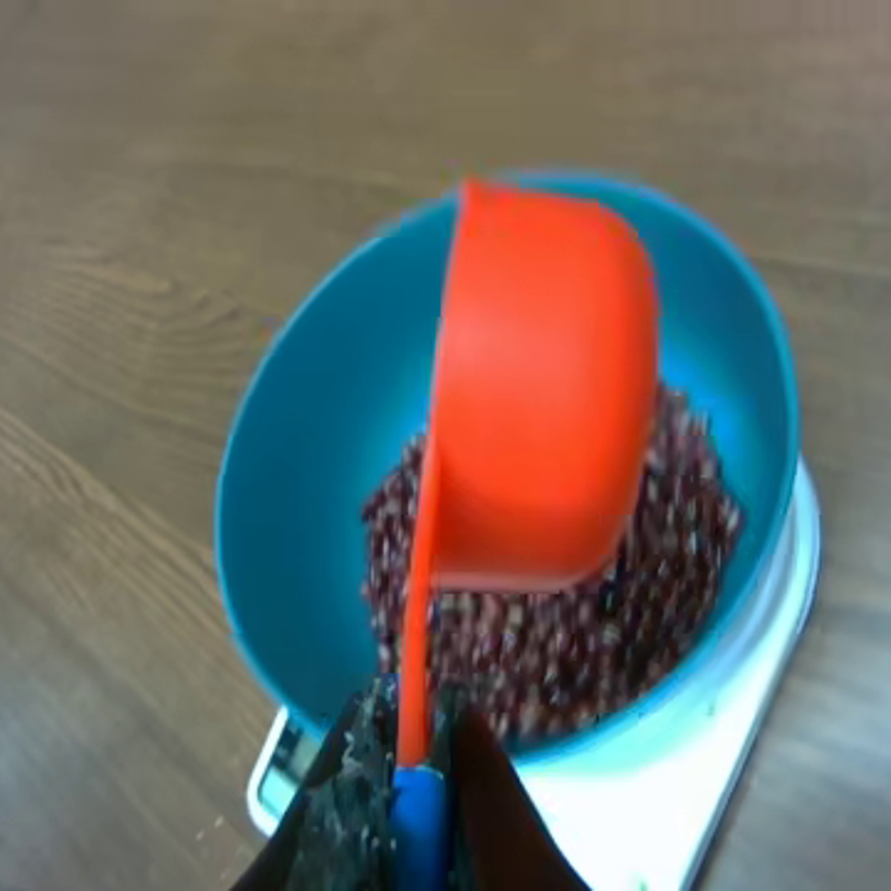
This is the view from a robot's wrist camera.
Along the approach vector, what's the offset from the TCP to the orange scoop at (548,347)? 1.6 centimetres or so.
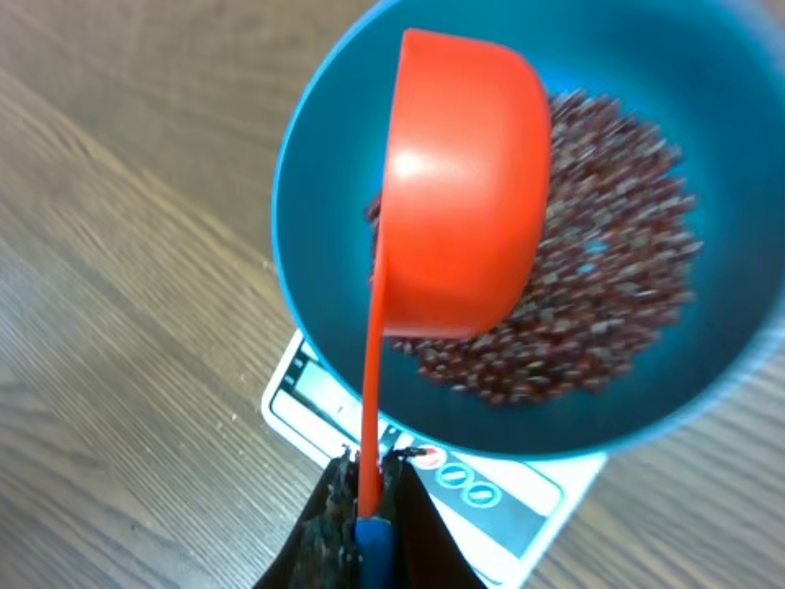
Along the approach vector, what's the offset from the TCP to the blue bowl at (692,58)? 12.1 centimetres or so.
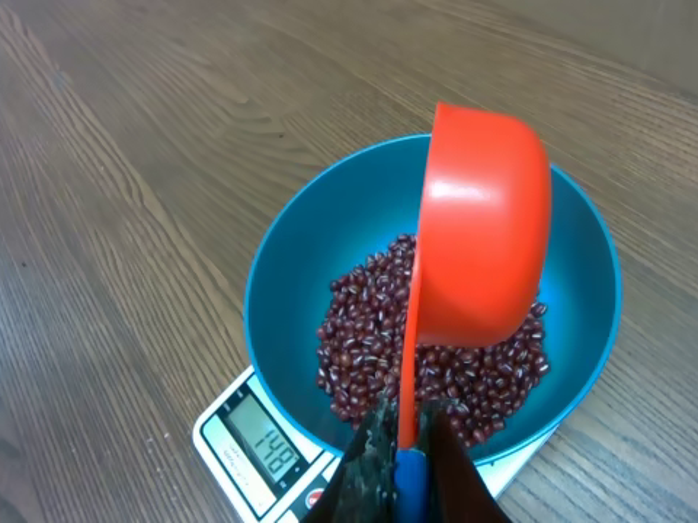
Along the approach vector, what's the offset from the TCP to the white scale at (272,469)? 11.6 centimetres or so.
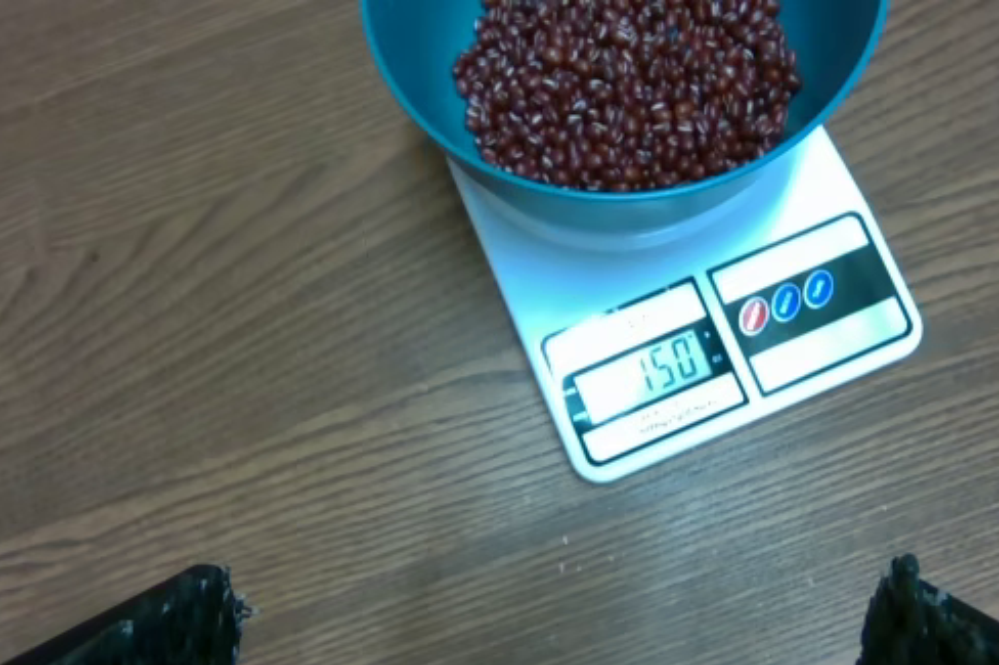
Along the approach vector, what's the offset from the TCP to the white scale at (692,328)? 17.7 centimetres or so.
